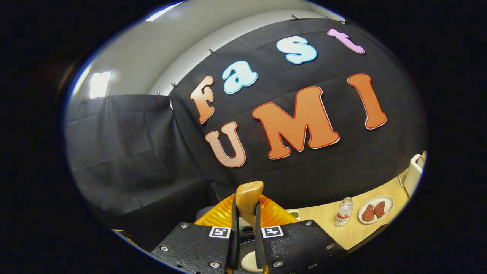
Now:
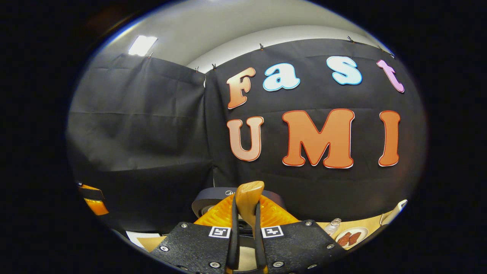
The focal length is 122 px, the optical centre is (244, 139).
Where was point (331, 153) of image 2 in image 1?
[313, 134]
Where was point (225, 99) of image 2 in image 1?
[194, 115]
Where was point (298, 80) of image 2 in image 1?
[255, 73]
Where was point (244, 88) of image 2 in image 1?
[208, 98]
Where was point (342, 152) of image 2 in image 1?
[324, 129]
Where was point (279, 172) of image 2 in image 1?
[271, 168]
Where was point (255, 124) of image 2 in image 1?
[230, 130]
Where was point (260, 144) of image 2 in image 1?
[242, 147]
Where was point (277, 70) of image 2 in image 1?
[233, 70]
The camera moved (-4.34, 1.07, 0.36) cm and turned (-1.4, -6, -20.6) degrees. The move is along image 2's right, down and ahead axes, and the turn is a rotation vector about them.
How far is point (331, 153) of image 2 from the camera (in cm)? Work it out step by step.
Match in image 1: (313, 134)
Lens distortion: too large to triangulate
Depth ≈ 45.8 cm
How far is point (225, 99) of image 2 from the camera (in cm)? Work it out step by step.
Match in image 1: (194, 115)
Lens distortion: too large to triangulate
Depth ≈ 89.4 cm
